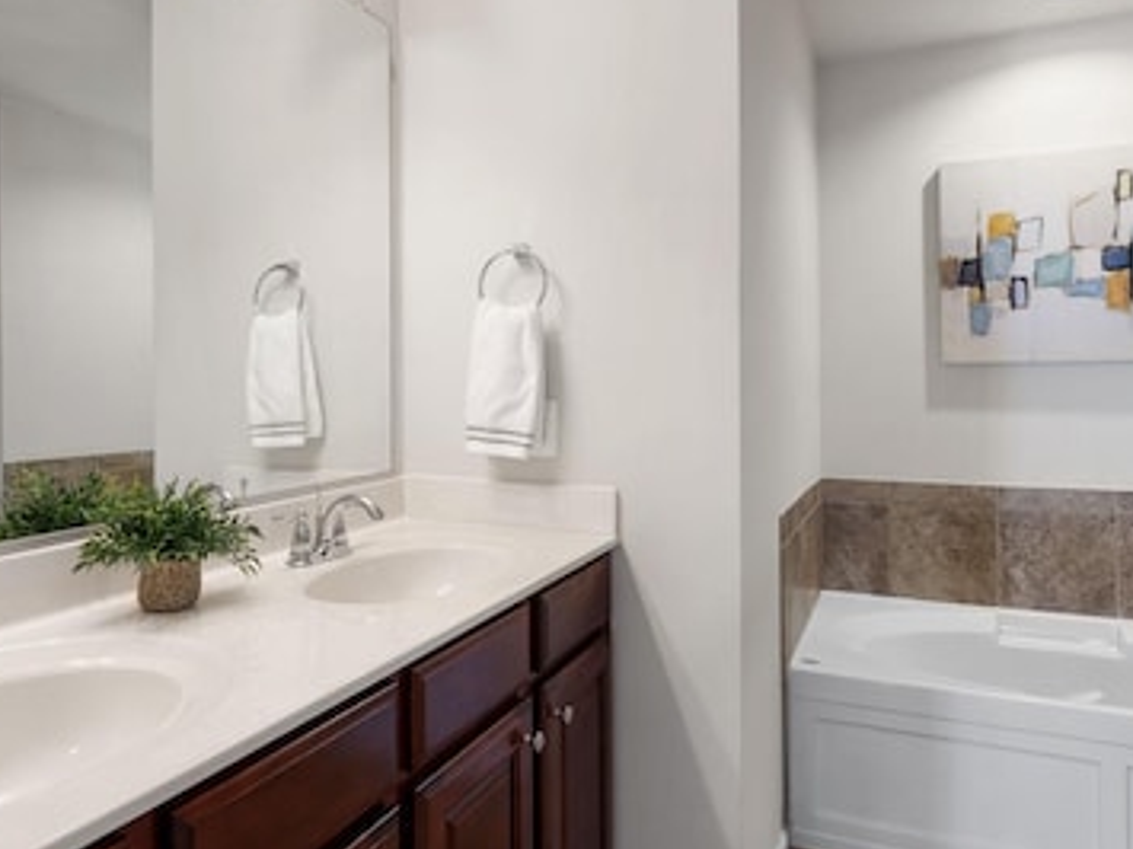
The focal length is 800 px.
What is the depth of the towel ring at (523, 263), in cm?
184.1
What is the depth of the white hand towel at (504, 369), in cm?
178.0
